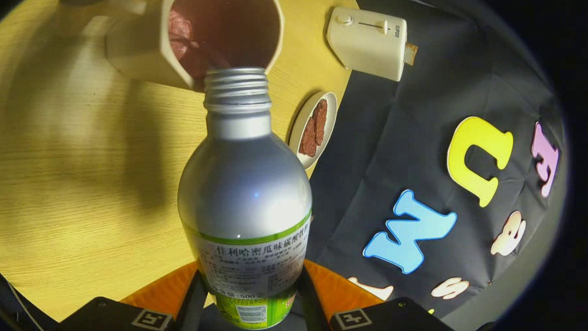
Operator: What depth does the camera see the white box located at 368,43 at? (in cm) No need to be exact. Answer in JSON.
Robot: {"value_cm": 34}
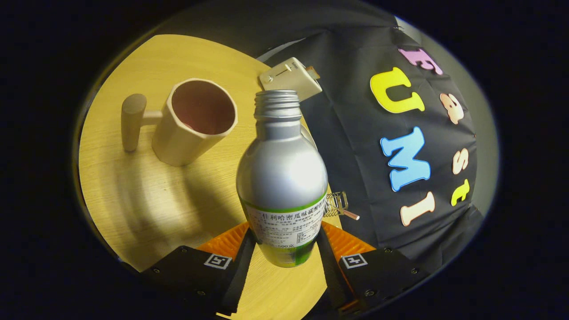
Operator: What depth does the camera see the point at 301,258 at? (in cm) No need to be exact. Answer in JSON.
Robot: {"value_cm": 12}
